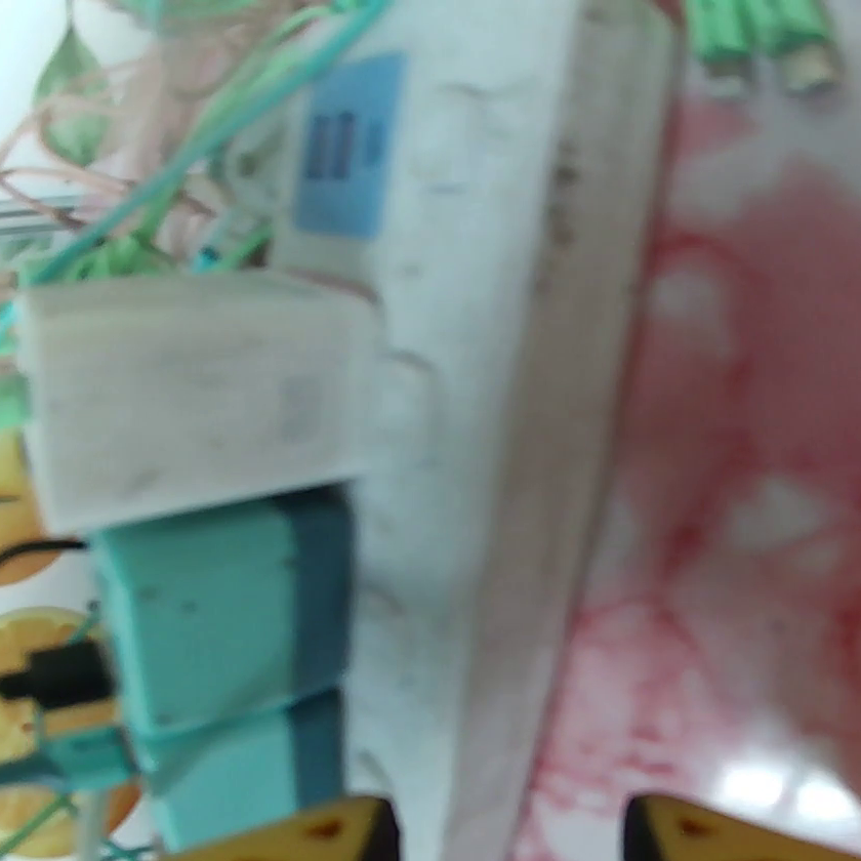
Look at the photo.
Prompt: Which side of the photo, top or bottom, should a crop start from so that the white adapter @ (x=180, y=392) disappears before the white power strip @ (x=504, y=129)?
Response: bottom

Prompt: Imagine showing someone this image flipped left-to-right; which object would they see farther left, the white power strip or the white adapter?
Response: the white power strip

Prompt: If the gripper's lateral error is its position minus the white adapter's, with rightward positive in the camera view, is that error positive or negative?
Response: positive

